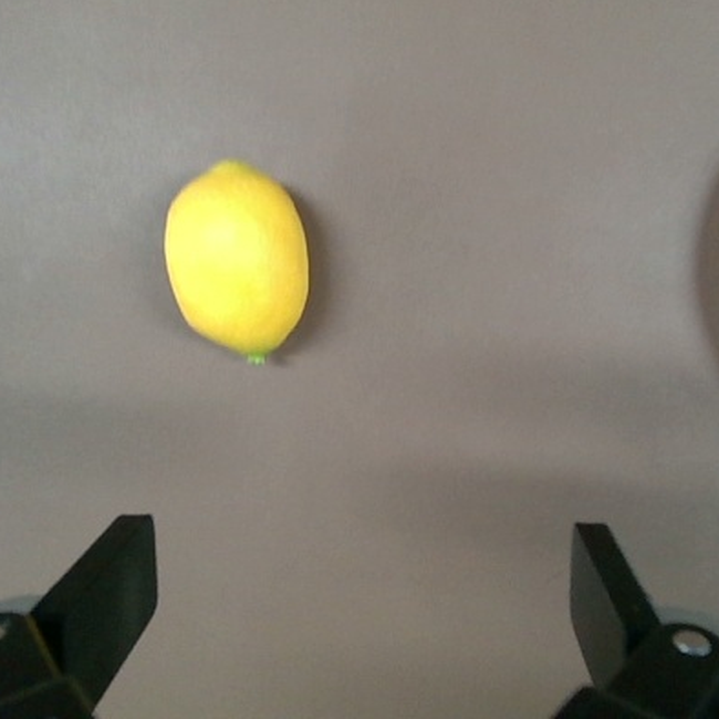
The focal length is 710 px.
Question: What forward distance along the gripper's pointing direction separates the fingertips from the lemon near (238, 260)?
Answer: 5.5 inches along the approach axis.

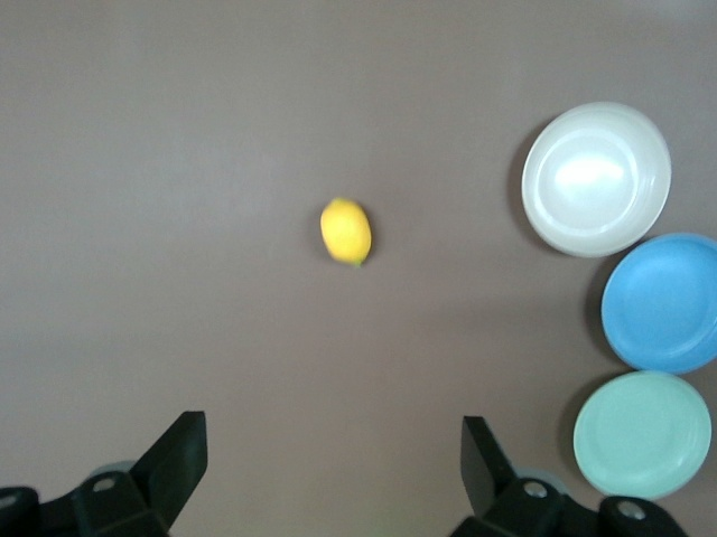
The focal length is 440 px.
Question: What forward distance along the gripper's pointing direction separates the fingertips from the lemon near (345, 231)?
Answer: 15.8 inches along the approach axis.

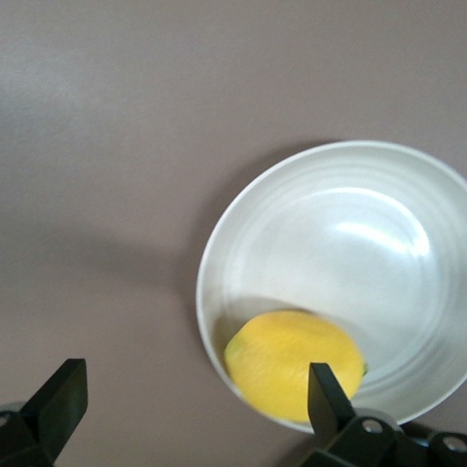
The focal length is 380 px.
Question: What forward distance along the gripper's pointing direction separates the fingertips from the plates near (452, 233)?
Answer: 3.5 inches along the approach axis.

